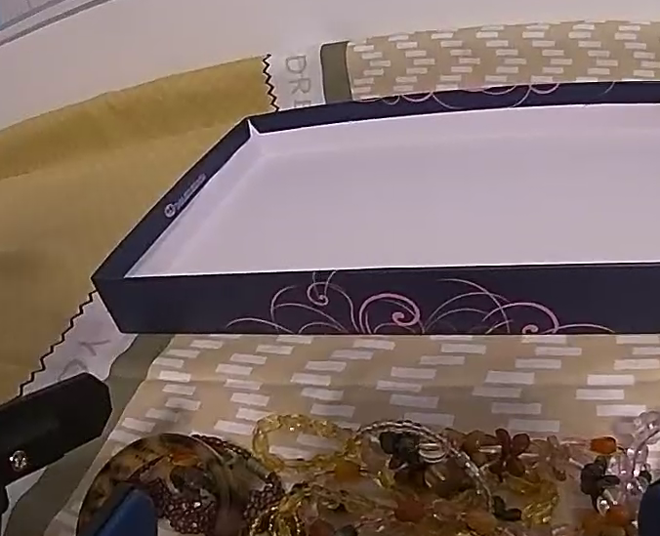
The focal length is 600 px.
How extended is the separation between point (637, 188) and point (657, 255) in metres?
0.058

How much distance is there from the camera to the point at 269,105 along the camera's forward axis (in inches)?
19.86

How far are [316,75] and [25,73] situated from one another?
1.198 feet

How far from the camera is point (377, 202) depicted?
31.6 centimetres

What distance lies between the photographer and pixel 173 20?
51.3cm

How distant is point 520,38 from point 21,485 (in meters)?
0.422

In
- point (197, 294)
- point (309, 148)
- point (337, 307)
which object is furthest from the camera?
point (309, 148)

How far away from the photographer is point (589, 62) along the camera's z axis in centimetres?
39.8

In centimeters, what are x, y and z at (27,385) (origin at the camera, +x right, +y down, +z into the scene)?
(-15.1, 5.4, 26.6)

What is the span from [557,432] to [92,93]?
0.577 metres

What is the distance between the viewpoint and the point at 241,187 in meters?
0.378

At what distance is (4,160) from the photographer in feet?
2.084

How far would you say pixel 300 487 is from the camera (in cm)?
17.2

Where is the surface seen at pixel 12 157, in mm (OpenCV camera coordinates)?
(-376, -134, 630)

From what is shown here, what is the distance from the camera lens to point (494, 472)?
0.152m

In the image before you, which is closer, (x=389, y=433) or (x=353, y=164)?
(x=389, y=433)

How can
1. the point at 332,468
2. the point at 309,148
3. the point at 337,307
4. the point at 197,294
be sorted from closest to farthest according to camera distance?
1. the point at 332,468
2. the point at 337,307
3. the point at 197,294
4. the point at 309,148

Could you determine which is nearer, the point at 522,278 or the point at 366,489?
the point at 366,489

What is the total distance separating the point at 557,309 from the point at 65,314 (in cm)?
25.2

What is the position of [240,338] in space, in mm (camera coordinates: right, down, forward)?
(-38, 30, 254)

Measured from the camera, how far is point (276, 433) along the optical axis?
0.204 m

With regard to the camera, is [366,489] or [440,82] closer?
[366,489]

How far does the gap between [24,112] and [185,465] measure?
608mm
